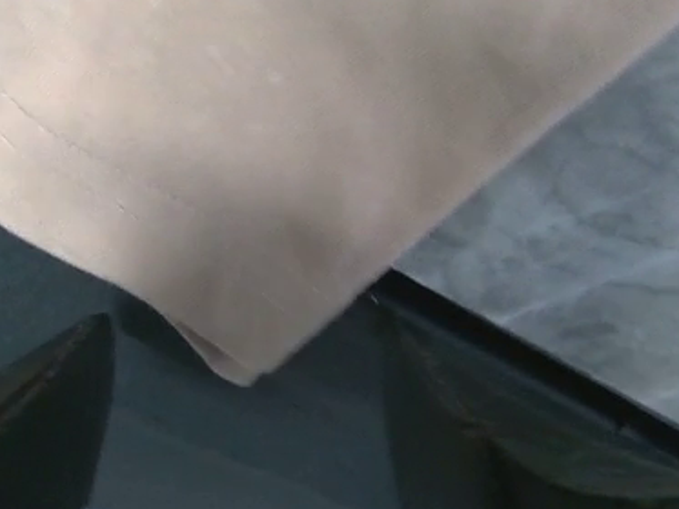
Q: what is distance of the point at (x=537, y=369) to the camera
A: 15.7 centimeters
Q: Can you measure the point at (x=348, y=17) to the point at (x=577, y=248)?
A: 6.1 centimeters
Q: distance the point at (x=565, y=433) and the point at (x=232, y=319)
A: 6.8 centimeters
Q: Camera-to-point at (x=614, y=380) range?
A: 15.8 centimeters
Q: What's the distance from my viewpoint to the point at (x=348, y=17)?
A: 11.0 centimeters
